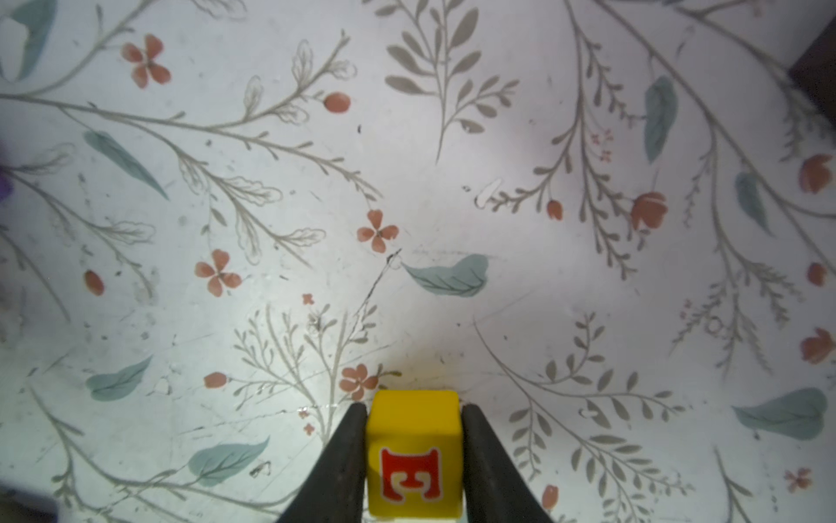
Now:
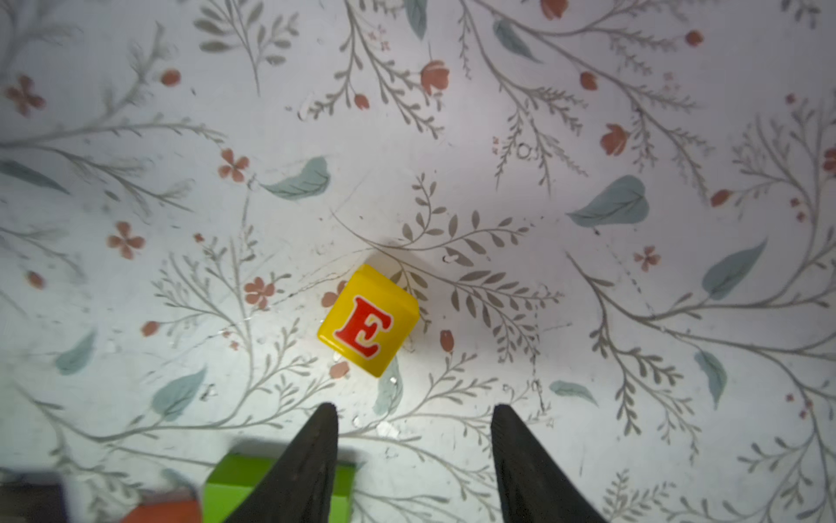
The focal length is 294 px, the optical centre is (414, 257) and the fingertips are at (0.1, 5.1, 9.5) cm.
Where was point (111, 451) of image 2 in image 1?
[125, 497]
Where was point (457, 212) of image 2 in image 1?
[615, 367]
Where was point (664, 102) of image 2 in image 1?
out of view
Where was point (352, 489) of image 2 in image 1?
out of view
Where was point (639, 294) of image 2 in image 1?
[774, 513]
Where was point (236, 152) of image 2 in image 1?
[386, 217]
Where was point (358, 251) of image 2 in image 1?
[488, 373]
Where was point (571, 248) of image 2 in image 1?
[722, 443]
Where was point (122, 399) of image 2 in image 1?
[156, 446]
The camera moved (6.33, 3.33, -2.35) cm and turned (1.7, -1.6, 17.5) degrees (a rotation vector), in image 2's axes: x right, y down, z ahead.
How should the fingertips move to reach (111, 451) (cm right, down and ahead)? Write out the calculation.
Same point in image 1: (125, 497)
Lens distortion: small
Corrected for the turn = (125, 497) rotated by (-1.7, 1.6, -17.5) degrees = (219, 582)
Parallax in y = 582 - 451 = 131 px
Pixels from centre = 582 - 257 = 325 px
Depth = (focal length * move down - pixels from centre * move ahead) / parallax = (294 * 3.33 - 325 * (-2.35)) / 131 = (979.02 - (-763.75)) / 131 = 1742.77 / 131 = 13.3 cm
Right of the camera: about -13.8 cm
Down from the camera: about 8.2 cm
Offset = (right, down, depth) - fingertips = (-13.8, 8.2, 13.3) - (0.1, 5.1, 9.5) = (-13.9, 3.1, 3.8) cm
Between the fingers? no
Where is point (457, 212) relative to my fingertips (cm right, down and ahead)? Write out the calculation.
Same point in image 1: (615, 367)
Lens distortion: small
Corrected for the turn = (615, 367) rotated by (-1.7, 1.6, -17.5) degrees = (655, 310)
Parallax in x = 655 - 457 = 198 px
Pixels from centre = 655 - 414 = 241 px
Depth = (focal length * move right - pixels from centre * move ahead) / parallax = (294 * 6.33 - 241 * (-2.35)) / 198 = (1861.02 - (-566.35)) / 198 = 2427.37 / 198 = 12.3 cm
Right of the camera: about 1.8 cm
Down from the camera: about -1.7 cm
Offset = (right, down, depth) - fingertips = (1.8, -1.7, 12.3) - (0.1, 5.1, 9.5) = (1.7, -6.8, 2.8) cm
Between the fingers? no
